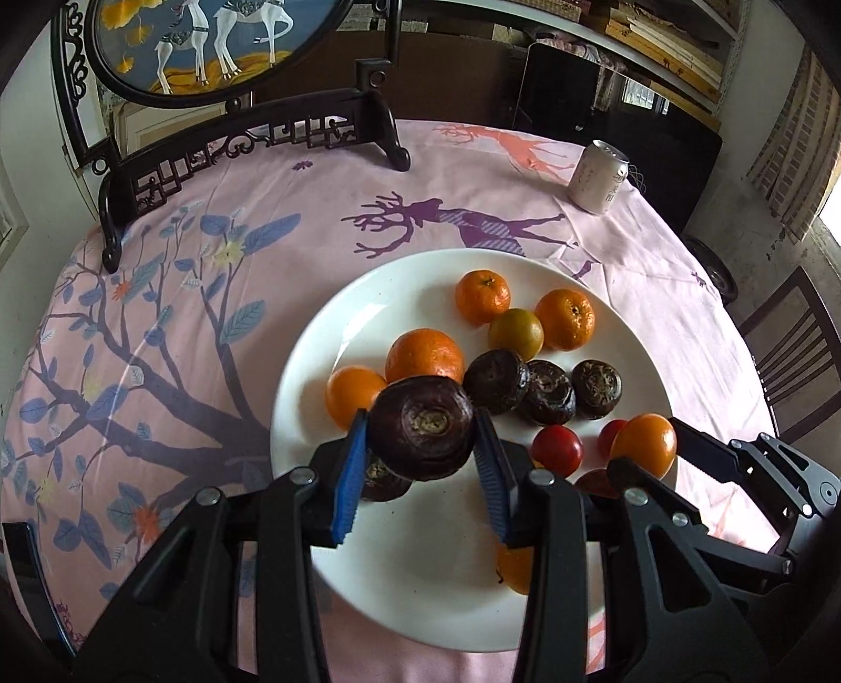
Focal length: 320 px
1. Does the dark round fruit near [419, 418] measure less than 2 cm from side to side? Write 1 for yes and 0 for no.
0
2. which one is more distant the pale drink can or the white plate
The pale drink can lies farther out.
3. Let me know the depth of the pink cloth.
Roughly 26.5 cm.
